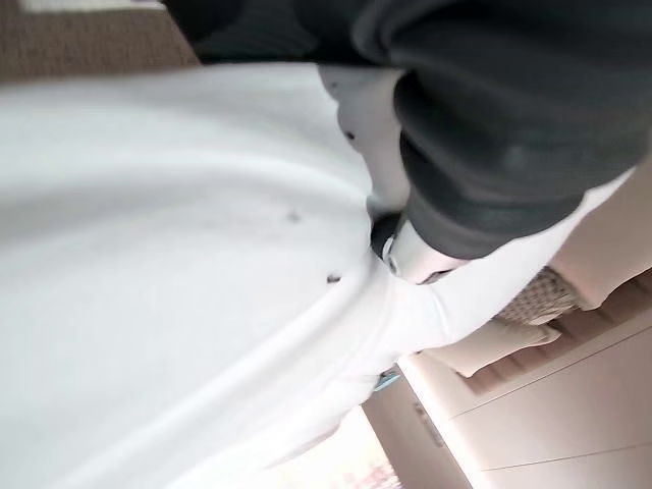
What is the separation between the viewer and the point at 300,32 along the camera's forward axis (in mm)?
104

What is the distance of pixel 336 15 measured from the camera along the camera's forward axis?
0.365ft

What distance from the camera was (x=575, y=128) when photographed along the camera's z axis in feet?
0.293

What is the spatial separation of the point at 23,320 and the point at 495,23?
0.148 m

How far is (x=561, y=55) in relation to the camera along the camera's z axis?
56mm

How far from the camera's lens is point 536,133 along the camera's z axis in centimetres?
9.2

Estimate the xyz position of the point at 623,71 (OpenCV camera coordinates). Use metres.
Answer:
(0.051, -0.034, 0.055)

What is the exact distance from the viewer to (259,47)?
0.112 meters

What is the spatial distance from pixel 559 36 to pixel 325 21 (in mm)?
73

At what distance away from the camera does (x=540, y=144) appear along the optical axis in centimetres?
9.4

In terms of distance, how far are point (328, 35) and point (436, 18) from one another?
0.146ft

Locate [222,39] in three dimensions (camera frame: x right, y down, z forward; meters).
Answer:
(-0.039, -0.079, 0.113)

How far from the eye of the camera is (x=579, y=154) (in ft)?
0.320

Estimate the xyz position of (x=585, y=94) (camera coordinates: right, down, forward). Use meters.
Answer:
(0.047, -0.032, 0.060)

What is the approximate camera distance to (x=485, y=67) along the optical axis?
0.251ft
